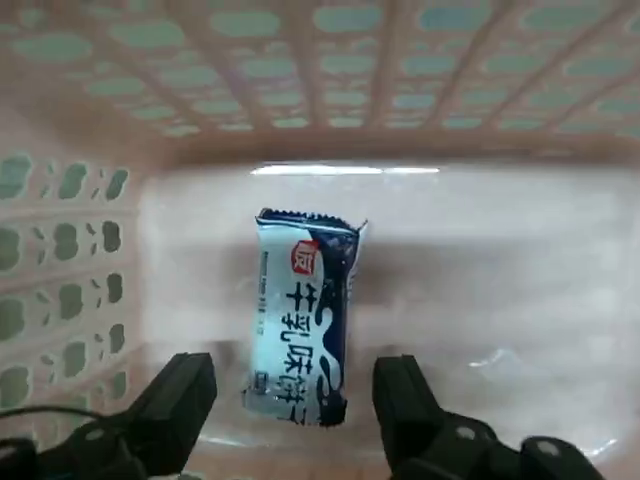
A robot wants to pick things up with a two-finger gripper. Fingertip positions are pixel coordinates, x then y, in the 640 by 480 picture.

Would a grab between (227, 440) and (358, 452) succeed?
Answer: No

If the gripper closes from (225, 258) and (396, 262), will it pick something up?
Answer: Yes

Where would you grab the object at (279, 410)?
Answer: [[235, 303], [372, 316]]

